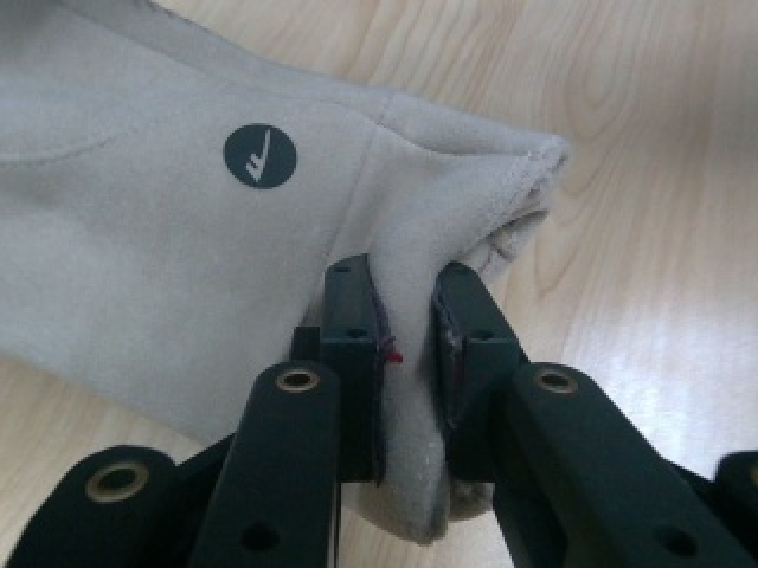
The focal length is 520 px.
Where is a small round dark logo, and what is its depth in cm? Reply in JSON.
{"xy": [259, 150], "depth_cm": 16.3}
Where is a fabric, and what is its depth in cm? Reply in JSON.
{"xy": [136, 112], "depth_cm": 16.9}
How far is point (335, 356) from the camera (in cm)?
7.9
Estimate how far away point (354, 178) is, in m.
0.158
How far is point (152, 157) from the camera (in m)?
0.162
